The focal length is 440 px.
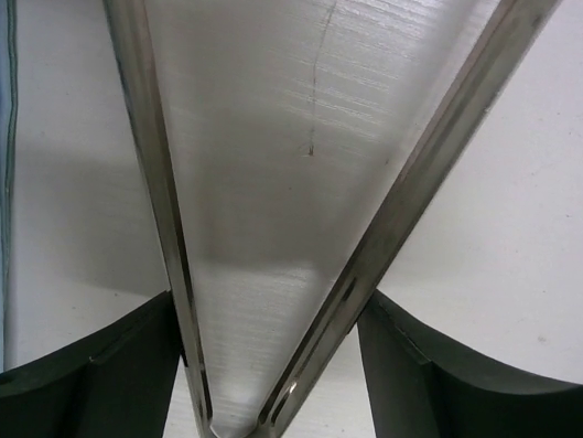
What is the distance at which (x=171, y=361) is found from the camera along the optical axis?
0.413 feet

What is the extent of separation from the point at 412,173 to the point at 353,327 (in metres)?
0.061

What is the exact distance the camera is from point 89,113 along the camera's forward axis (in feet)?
0.385

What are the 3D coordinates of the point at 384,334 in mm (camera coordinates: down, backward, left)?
(28, -103, -22)

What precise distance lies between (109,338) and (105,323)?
0.062 m

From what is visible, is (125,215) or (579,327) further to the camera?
(579,327)

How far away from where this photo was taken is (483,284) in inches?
6.04

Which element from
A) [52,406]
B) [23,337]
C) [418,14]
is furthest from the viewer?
[23,337]

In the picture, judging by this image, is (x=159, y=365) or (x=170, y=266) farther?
(x=170, y=266)

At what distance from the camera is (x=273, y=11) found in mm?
109

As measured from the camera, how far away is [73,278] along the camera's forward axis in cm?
14.2

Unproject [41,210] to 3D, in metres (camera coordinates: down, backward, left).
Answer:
(-0.003, -0.129, 0.075)

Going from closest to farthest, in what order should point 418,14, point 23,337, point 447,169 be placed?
1. point 418,14
2. point 447,169
3. point 23,337

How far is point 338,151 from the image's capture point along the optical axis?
5.00 inches

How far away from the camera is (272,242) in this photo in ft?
0.460

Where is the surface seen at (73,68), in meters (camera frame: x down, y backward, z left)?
(-0.038, -0.112, 0.056)

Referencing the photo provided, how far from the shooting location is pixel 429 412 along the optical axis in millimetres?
72

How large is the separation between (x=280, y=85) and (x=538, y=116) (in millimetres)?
74

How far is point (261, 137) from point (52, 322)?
0.100 meters

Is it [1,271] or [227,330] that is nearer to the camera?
[1,271]

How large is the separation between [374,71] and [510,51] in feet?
0.119

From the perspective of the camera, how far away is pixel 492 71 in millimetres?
119

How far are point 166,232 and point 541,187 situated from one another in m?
0.118
